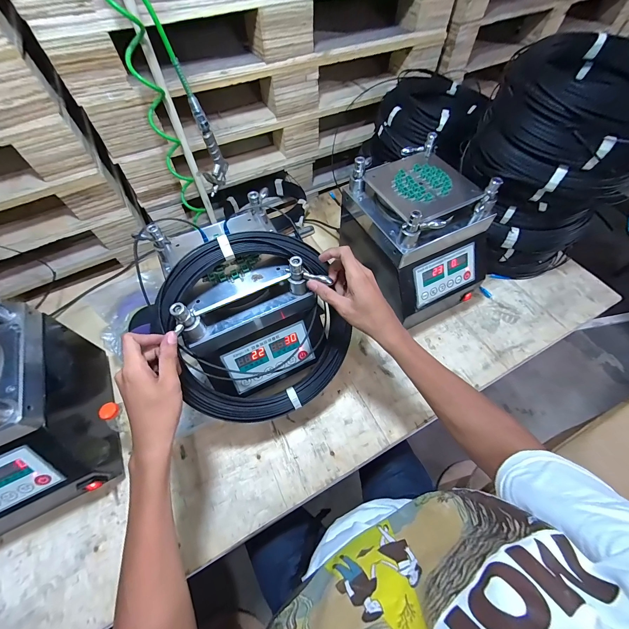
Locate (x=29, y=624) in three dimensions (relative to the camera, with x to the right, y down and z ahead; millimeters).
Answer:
(-444, 482, 436)

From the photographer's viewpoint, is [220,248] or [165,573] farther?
[220,248]

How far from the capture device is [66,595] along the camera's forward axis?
0.455m

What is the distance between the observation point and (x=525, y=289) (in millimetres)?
732

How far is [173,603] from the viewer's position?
0.284m

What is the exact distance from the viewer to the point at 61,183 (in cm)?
69.3

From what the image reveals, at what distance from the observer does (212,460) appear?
21.66 inches

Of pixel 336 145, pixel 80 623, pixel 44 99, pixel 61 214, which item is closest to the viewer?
pixel 80 623

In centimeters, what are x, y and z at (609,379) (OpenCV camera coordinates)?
(149.1, 32.7, 141.3)

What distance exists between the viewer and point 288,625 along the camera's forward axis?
0.300 meters

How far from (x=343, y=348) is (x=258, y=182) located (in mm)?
715

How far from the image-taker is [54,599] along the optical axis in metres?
0.451

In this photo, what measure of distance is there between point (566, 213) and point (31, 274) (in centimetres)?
143.9

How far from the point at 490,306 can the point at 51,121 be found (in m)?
1.097

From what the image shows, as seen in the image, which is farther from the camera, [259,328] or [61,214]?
[61,214]

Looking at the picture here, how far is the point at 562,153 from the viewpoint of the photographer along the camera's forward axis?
1.574 ft

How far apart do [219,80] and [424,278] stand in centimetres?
68.1

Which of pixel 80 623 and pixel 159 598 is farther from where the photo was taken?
pixel 80 623

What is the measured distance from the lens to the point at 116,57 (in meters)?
0.575

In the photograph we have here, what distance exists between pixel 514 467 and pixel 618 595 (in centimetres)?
15.4

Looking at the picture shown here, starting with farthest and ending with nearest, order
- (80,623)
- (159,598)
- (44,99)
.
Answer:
(44,99) → (80,623) → (159,598)

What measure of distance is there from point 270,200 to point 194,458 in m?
0.856

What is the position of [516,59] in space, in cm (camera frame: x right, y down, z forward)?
(37.2, -46.9, 51.5)
